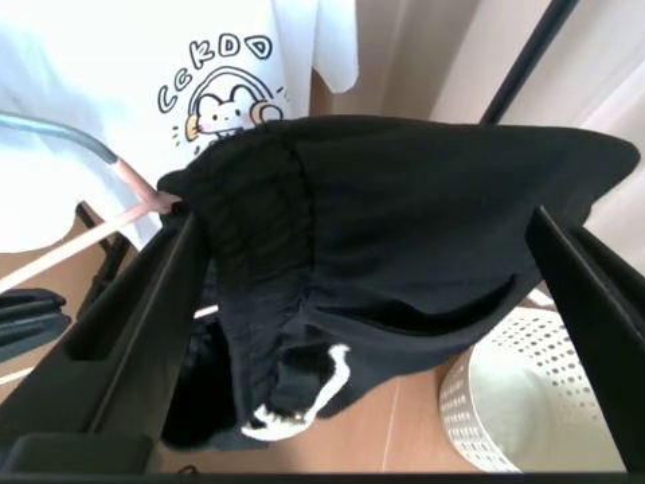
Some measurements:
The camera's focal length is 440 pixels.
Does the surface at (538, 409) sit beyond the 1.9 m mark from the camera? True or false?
false

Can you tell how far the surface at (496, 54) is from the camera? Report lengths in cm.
61 cm

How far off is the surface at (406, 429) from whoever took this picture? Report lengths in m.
1.16 m

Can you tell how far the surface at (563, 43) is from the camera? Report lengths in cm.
62 cm

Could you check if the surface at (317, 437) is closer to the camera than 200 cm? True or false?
true

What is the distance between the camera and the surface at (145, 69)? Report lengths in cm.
49 cm

